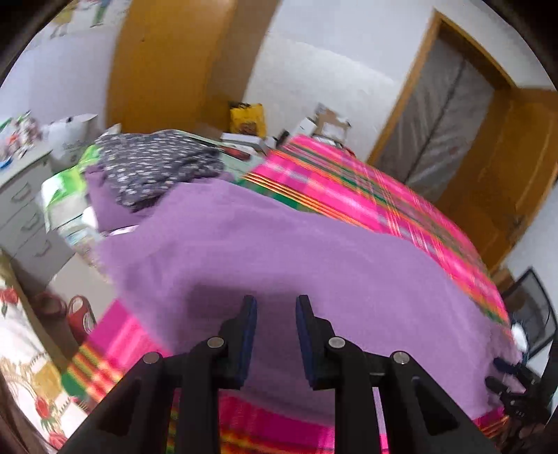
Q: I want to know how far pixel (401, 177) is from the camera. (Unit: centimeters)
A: about 154.3 centimeters
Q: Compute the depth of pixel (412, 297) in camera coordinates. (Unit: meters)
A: about 0.180 meters
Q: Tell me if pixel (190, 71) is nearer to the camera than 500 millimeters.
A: no
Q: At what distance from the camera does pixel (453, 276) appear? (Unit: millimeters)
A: about 302 millimeters
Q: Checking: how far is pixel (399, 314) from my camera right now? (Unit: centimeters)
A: about 16.1 centimeters
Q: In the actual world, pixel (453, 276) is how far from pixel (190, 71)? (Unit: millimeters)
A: about 1204 millimeters
